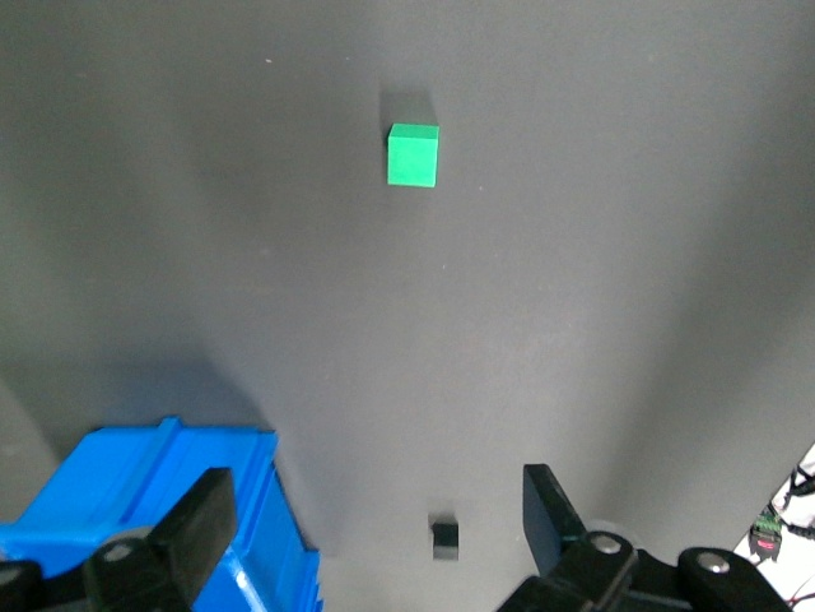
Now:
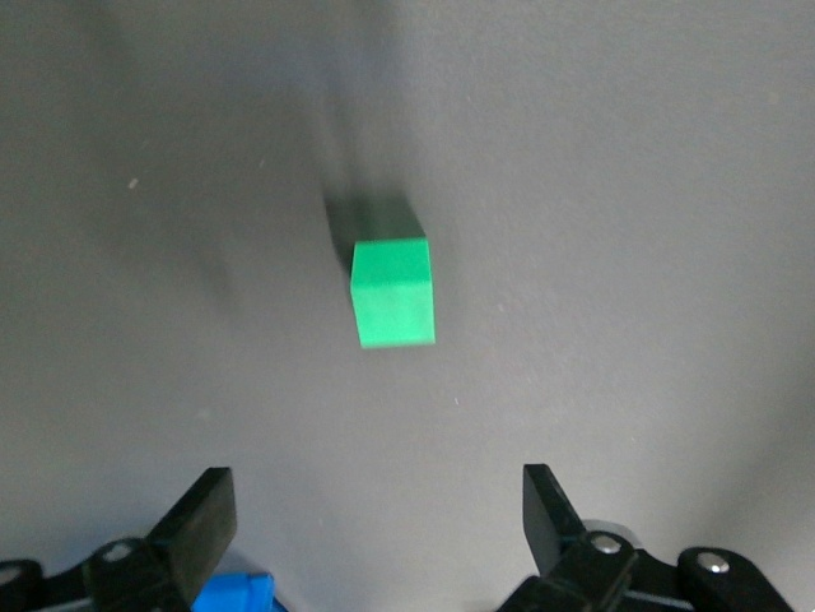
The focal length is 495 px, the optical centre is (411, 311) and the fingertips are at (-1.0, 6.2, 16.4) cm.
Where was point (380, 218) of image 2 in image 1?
[411, 108]
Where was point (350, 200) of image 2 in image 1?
[395, 92]
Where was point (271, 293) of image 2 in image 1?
[334, 153]
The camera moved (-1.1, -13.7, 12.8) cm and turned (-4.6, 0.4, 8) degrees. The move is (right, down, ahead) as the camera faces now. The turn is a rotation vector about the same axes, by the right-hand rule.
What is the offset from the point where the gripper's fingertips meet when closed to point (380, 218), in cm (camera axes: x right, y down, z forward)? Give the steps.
In image 1: (411, 108)
Lens distortion: small
Corrected for the turn = (411, 108) rotated by (4.6, -0.4, -8) degrees = (375, 62)
Shift in y = 62 − 218 = -156 px
Pixels from centre = 62 − 311 = -249 px
Depth = (focal length × move down − pixels from centre × move ahead) / shift = (495 × (-13.7) − (-249) × 12.8) / (-156) = (-6781.5 − (-3187.2)) / (-156) = -3594.3 / (-156) = 23.0 cm
Right of the camera = (x − centre x) × depth / focal length = (380 − 411) × 23.0 / 495 = -1.4 cm
Down from the camera = (y − centre y) × depth / focal length = (218 − 311) × 23.0 / 495 = -4.3 cm
Offset = (right, down, depth) − fingertips = (-1.4, -4.3, 23.0) − (-1.0, 6.2, 16.4) = (-0.4, -10.5, 6.6) cm
Between the fingers? no
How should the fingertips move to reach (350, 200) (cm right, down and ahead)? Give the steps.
In image 1: (395, 92)
Lens distortion: small
Corrected for the turn = (395, 92) rotated by (4.6, -0.4, -8) degrees = (356, 47)
Shift in y = 47 − 200 = -153 px
Pixels from centre = 47 − 311 = -264 px
Depth = (focal length × move down − pixels from centre × move ahead) / shift = (495 × (-13.7) − (-264) × 12.8) / (-153) = (-6781.5 − (-3379.2)) / (-153) = -3402.3 / (-153) = 22.2 cm
Right of the camera = (x − centre x) × depth / focal length = (350 − 411) × 22.2 / 495 = -2.7 cm
Down from the camera = (y − centre y) × depth / focal length = (200 − 311) × 22.2 / 495 = -5.0 cm
Offset = (right, down, depth) − fingertips = (-2.7, -5.0, 22.2) − (-1.0, 6.2, 16.4) = (-1.7, -11.2, 5.8) cm
Between the fingers? no
